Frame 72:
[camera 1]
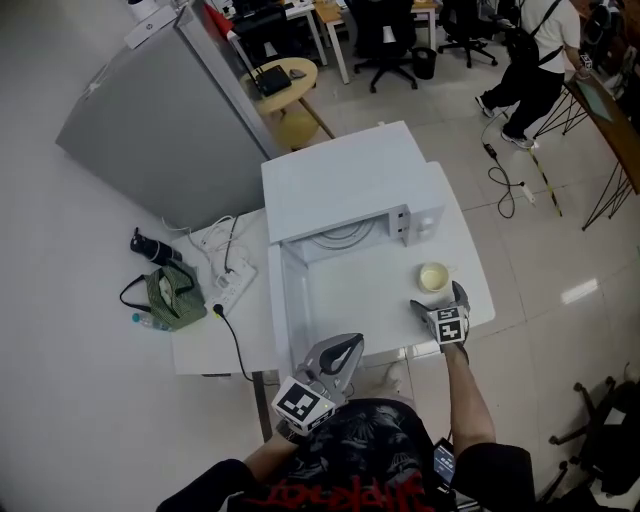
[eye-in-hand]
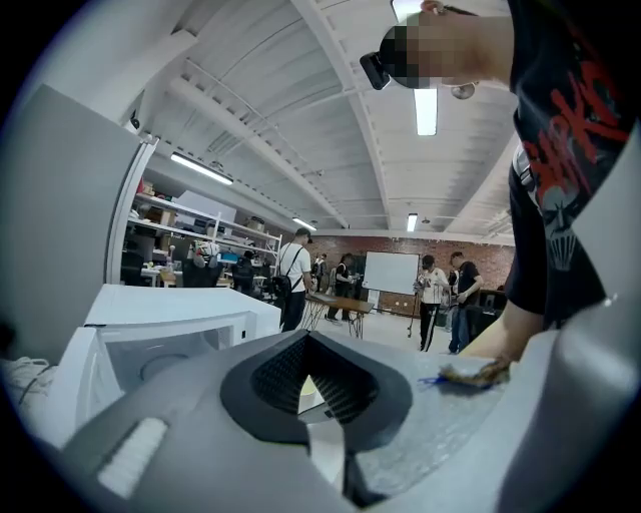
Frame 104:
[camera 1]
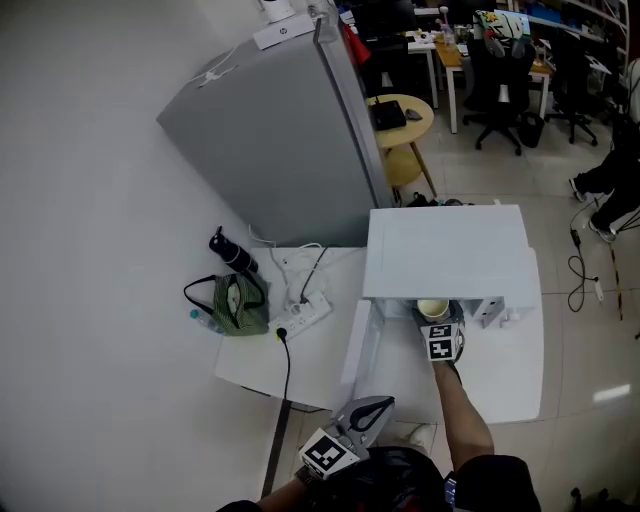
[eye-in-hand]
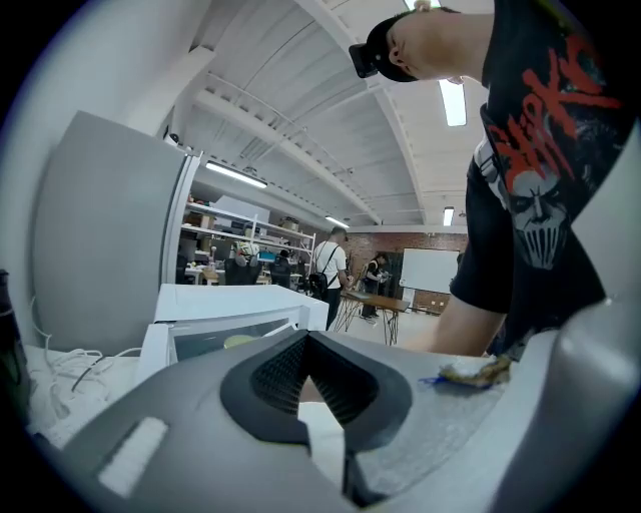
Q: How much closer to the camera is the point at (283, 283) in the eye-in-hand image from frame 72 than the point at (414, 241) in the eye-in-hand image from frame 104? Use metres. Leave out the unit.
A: 2.46
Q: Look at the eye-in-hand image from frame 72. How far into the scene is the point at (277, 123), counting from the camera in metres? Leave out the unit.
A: 1.55
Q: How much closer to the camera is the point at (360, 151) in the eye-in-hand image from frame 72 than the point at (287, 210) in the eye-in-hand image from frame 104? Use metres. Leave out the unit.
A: 2.31
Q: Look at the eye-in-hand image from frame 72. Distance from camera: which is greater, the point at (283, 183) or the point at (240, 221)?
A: point at (240, 221)
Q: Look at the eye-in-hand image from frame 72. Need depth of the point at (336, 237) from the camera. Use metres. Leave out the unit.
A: 5.09
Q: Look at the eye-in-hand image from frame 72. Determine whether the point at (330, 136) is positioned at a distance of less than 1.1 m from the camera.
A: No.
